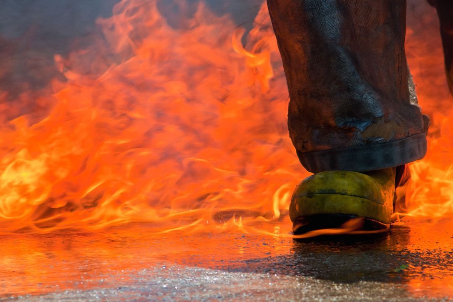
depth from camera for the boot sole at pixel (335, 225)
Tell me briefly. I'd estimate 1.27 metres.
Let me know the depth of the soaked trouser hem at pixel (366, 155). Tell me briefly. Approximately 1.32 metres.
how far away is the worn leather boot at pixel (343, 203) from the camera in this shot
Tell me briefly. About 1.26 metres from the camera.
